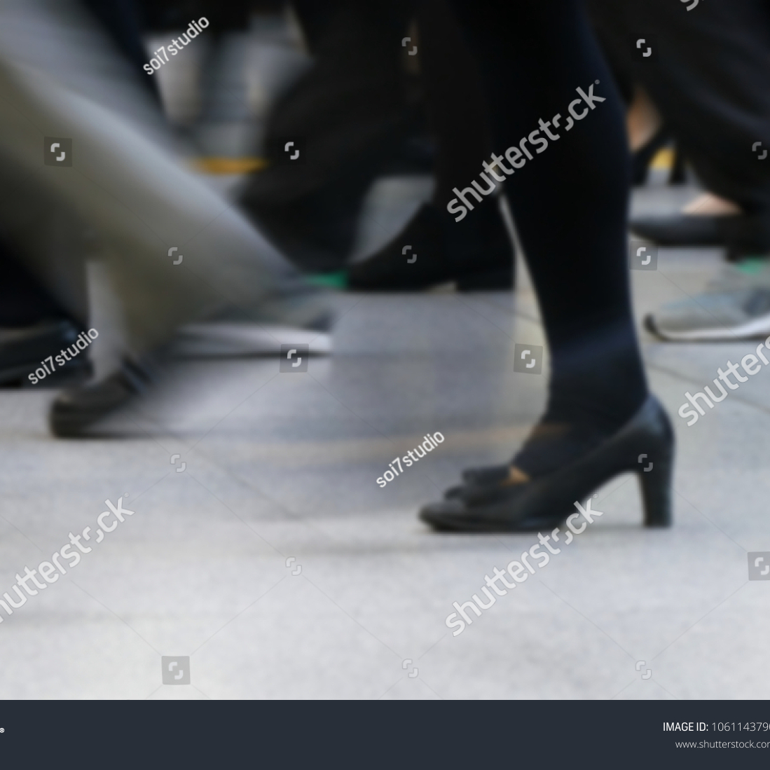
I'm curious how long the shoe heel at (657, 492) is. Measure in feet.
0.2 feet
How wide does the hand have to open to take the shoe heel at (657, 492), in feet?
0.1 feet
Please tell me how long the black high heel shoe at (567, 482) is. Measure in feet.
0.8 feet
Range to the shoe heel at (657, 492), in feet?
6.9 feet
